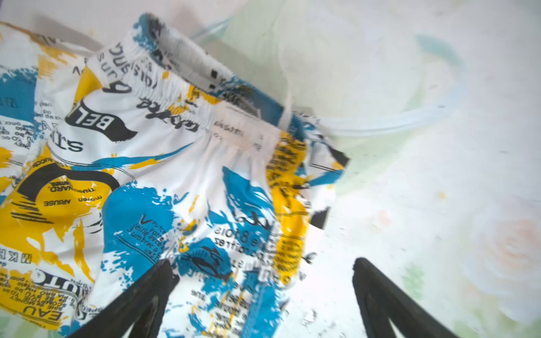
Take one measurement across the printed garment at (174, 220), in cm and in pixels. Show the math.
Physical size ≈ 20.9 cm
Endpoints: (47, 143), (288, 289)
Size in pixels = √((288 - 47)² + (289 - 143)²) = 282 px
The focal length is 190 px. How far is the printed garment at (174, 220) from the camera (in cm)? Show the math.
Distance from the camera = focal length · physical size / size in pixels = 190 · 20.9 / 282 = 14.1 cm
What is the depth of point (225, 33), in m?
0.177
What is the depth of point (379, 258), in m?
0.183
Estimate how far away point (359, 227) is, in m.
0.182
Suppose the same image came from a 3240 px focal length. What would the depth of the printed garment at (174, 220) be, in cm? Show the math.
Distance from the camera = focal length · physical size / size in pixels = 3240 · 20.9 / 282 = 240.1 cm
